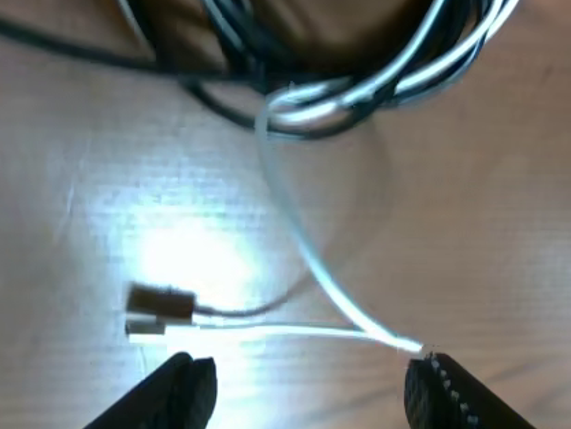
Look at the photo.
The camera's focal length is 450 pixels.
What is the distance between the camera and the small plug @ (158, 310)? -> approximately 7.0 inches
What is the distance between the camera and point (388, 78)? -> approximately 5.6 inches
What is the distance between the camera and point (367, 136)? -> approximately 6.4 inches
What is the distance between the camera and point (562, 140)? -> approximately 7.2 inches
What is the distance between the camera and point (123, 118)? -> approximately 5.5 inches
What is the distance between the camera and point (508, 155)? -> approximately 7.1 inches
